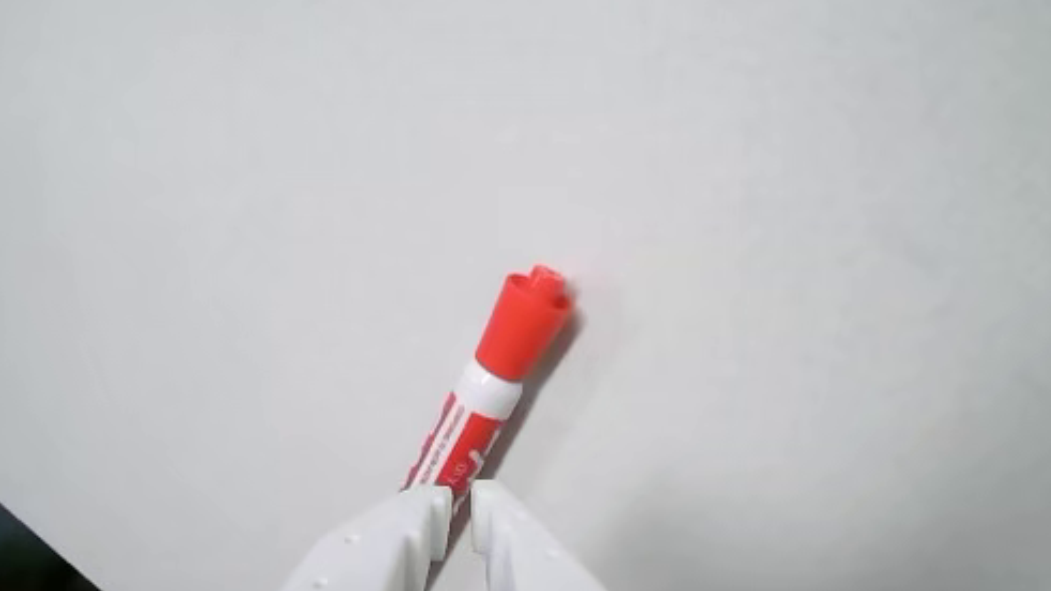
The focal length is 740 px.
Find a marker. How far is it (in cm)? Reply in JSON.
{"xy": [531, 307], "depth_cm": 17.0}
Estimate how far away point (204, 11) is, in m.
0.219
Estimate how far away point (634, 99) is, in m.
0.171
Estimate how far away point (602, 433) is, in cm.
19.5
